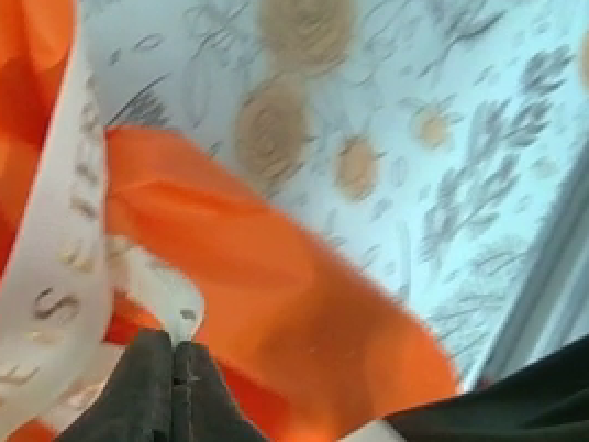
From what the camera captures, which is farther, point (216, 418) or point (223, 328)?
point (223, 328)

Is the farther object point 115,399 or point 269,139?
point 269,139

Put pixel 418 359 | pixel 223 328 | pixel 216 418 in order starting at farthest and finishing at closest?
pixel 418 359, pixel 223 328, pixel 216 418

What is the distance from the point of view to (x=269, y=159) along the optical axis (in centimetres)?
26.9

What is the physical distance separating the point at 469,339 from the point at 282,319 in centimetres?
16.5

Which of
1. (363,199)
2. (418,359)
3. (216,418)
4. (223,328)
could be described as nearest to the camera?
(216,418)

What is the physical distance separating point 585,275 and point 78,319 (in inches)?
11.29

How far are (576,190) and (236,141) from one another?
0.18 m

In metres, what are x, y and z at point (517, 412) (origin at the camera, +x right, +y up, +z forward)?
(0.048, -0.042, 0.195)

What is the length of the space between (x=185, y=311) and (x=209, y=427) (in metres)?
0.08

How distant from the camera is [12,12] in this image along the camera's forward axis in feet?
0.47

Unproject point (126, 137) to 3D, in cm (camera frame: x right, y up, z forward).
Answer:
(-3.8, 1.9, 19.0)

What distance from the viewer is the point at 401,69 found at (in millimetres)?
302

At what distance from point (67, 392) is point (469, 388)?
21.9cm

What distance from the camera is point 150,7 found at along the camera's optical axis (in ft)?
0.77

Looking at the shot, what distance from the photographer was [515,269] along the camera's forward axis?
359 millimetres

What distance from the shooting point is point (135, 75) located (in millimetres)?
235

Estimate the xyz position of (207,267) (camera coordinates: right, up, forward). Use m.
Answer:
(-0.019, -0.010, 0.187)

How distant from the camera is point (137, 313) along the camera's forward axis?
0.557 ft

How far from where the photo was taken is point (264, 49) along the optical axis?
263 mm

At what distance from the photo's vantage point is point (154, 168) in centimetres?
18.5
